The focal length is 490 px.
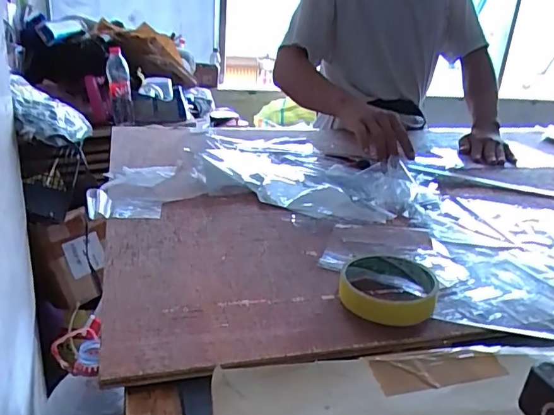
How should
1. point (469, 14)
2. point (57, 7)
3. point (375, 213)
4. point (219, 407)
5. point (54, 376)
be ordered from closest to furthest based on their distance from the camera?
point (219, 407), point (375, 213), point (469, 14), point (54, 376), point (57, 7)

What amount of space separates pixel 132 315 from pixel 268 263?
0.485ft

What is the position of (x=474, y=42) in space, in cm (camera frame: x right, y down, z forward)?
(46.1, -38.5, 115.0)

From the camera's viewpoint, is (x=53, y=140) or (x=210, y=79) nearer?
(x=53, y=140)

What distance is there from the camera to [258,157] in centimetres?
83.8

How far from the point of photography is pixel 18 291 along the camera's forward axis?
3.408 feet

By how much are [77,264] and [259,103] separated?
121.6 centimetres

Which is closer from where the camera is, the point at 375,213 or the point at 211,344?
the point at 211,344

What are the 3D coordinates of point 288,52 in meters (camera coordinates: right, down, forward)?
(0.021, -0.278, 0.883)

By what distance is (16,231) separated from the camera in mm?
1053

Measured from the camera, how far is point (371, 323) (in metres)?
0.40

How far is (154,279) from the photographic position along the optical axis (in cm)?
43.9

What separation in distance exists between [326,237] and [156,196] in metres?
0.23

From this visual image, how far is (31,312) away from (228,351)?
101.1cm

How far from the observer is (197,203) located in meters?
0.61

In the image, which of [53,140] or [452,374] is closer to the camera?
[452,374]

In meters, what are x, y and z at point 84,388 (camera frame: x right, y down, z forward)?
(-0.412, 0.388, 1.056)

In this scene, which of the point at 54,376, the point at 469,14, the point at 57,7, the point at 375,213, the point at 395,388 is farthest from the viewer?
the point at 57,7

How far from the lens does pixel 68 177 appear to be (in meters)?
1.35

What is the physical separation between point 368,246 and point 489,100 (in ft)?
2.15

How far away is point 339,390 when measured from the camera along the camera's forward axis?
1.062ft

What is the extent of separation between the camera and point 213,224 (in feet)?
1.86

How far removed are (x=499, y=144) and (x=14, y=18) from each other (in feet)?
4.10
